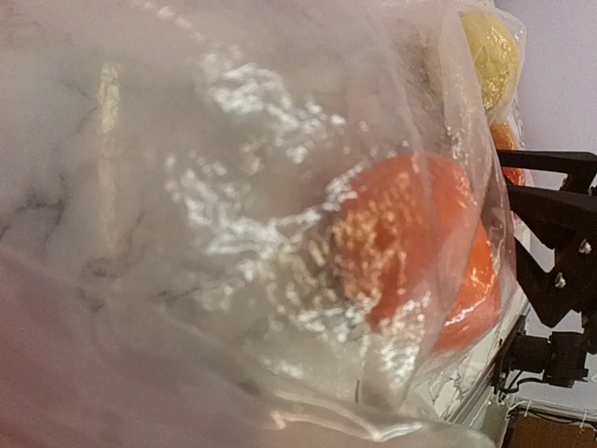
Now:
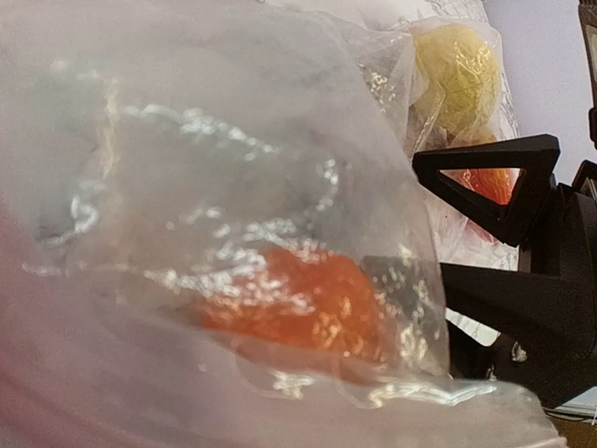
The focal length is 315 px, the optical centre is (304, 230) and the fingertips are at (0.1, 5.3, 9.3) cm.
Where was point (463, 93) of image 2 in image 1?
[490, 80]
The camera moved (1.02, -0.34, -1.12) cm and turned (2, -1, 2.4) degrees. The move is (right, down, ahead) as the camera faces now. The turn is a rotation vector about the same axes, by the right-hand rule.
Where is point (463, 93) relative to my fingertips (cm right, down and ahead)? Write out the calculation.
In image 1: (490, 80)
Lens distortion: too large to triangulate
Depth ≈ 17.8 cm
Right of the camera ≈ 10.6 cm
Down from the camera ≈ -9.1 cm
From the fingertips = (right, down, depth) - fingertips = (10.6, -9.1, 17.8) - (0.1, 5.3, 9.3) = (10.5, -14.4, 8.5) cm
If I closed now, would that point be between the fingertips? no
